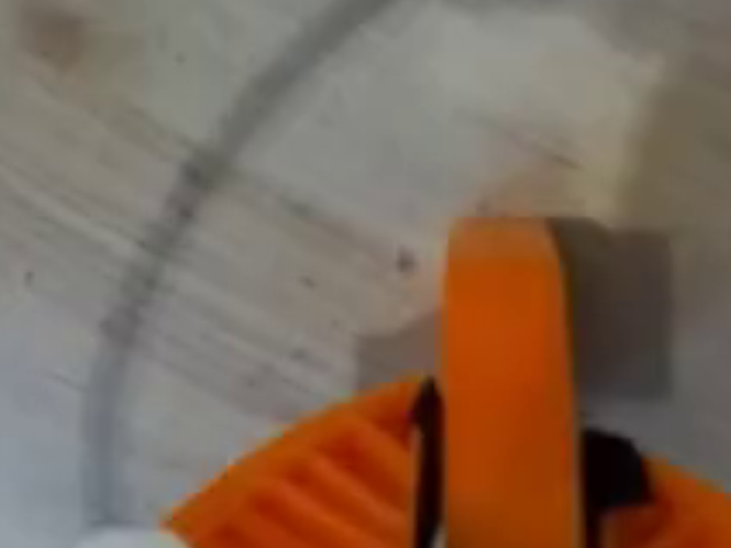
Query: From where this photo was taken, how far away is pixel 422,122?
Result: 246 millimeters
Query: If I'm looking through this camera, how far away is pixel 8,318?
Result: 268 millimeters
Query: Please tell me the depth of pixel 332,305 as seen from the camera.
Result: 256 millimeters
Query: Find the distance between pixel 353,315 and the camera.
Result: 255 millimeters
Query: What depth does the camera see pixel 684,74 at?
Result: 236 millimeters
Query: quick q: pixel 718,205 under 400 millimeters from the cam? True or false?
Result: True
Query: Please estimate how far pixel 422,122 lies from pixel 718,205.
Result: 59 millimeters
